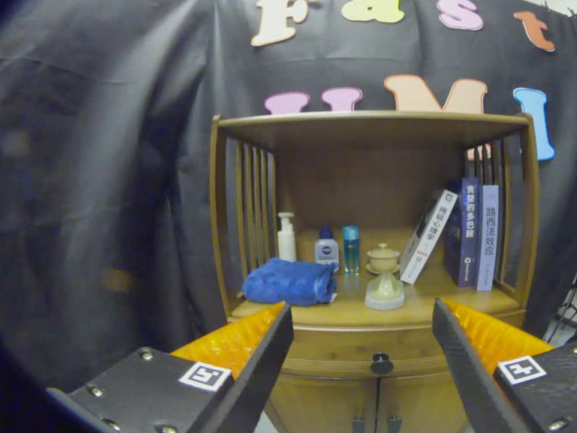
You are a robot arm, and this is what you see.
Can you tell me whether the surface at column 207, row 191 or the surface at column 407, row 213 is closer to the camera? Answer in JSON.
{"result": "surface at column 407, row 213"}

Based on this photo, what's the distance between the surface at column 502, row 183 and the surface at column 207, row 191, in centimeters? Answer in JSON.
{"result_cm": 81}

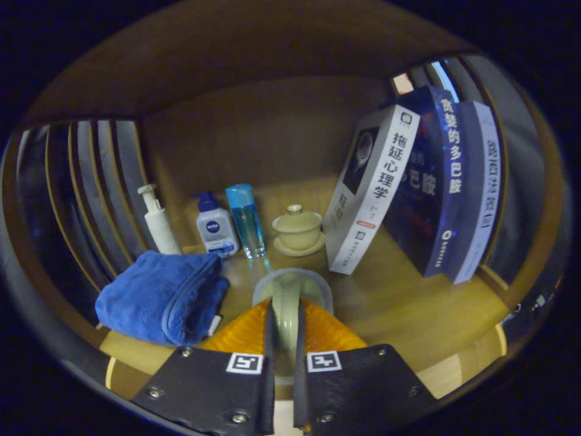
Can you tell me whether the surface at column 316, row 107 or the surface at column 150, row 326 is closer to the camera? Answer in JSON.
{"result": "surface at column 150, row 326"}

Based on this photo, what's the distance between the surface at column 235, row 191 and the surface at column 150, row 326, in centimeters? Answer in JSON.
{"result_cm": 23}

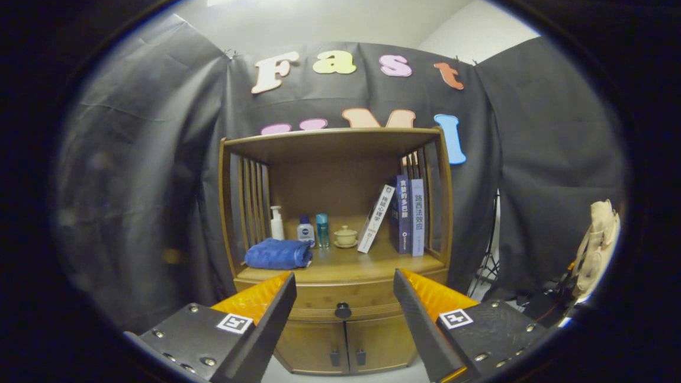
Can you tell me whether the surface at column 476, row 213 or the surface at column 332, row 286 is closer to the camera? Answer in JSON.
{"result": "surface at column 332, row 286"}

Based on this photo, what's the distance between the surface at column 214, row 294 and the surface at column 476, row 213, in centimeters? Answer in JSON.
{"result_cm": 141}

